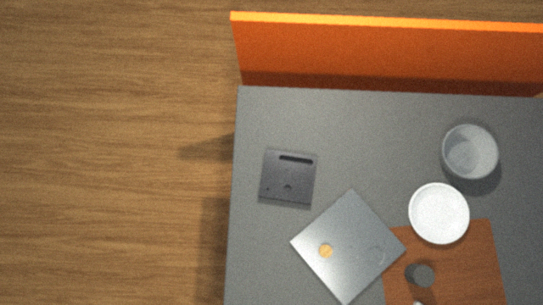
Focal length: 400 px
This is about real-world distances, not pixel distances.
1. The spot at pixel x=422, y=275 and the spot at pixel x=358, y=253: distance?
13.2cm.
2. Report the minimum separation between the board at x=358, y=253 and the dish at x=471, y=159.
18.3cm.
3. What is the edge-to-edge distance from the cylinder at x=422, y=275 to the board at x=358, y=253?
2.8cm.
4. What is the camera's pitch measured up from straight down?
12 degrees.
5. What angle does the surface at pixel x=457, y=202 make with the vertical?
55 degrees.
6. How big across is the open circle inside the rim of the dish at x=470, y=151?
11.4cm.
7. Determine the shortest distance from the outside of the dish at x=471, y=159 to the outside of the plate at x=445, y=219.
2.5cm.
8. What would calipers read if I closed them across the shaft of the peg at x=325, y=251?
2.7cm.
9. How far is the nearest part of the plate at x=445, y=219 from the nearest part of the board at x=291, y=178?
21.2cm.
